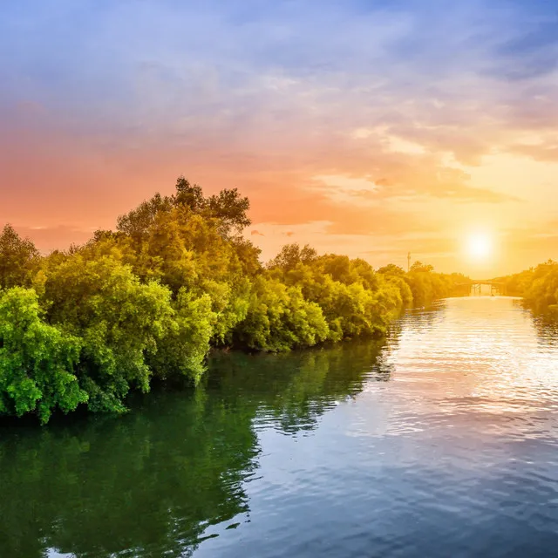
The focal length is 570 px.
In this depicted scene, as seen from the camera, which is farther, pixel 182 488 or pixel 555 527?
pixel 182 488

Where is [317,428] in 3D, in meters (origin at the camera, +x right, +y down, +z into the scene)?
(2.85, 10.99, 41.91)

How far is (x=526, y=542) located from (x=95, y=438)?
27499 mm

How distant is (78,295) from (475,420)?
106 ft

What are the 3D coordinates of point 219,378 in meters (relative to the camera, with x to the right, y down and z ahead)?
(-6.50, 10.86, 62.03)

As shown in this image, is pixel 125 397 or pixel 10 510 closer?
pixel 10 510

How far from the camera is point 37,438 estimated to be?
38.6 m

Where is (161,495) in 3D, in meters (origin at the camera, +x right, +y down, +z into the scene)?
(-6.18, 11.41, 30.05)

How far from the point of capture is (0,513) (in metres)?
27.8

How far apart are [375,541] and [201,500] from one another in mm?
9407

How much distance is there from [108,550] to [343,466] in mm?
14544

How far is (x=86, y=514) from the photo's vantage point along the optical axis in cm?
2761

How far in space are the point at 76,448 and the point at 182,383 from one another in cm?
2006

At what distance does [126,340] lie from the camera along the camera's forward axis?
4431 cm

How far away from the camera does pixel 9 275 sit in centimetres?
4475

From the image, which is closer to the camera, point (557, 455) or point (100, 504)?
point (100, 504)

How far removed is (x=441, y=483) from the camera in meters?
31.2

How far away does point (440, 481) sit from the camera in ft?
103

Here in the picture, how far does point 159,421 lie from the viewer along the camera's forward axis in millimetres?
44156

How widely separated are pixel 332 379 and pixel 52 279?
3051 centimetres

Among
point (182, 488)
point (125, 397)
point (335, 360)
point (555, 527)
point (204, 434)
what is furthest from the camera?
point (335, 360)

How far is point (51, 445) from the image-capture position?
123 ft

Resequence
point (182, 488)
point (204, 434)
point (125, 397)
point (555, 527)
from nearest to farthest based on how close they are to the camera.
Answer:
point (555, 527), point (182, 488), point (204, 434), point (125, 397)
